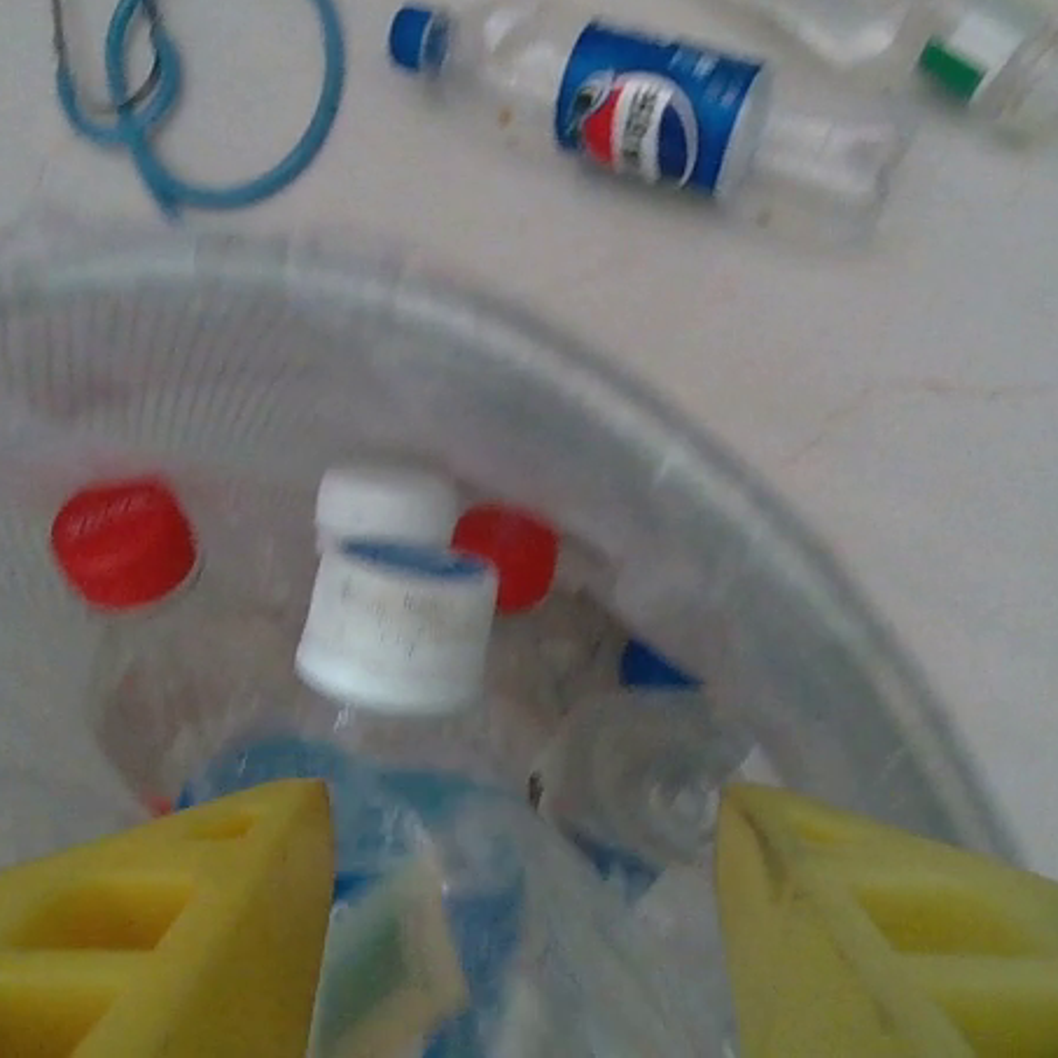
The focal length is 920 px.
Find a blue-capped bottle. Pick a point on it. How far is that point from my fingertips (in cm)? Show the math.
Where the fingertips would meet: pixel (524, 825), depth ≈ 9.4 cm
Blue-capped bottle: pixel (669, 113), depth ≈ 37.0 cm
Ahead = object depth − fingertip depth = 37.0 − 9.4 = 27.6 cm
Right of the fingertips ≈ 6.2 cm
Down from the fingertips ≈ -18.9 cm
Distance = √(ahead² + right² + down²) = √(27.6² + 6.2² + (-18.9)²) = 34.0 cm
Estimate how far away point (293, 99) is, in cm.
47.7
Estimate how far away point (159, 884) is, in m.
0.071
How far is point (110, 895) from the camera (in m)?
0.072
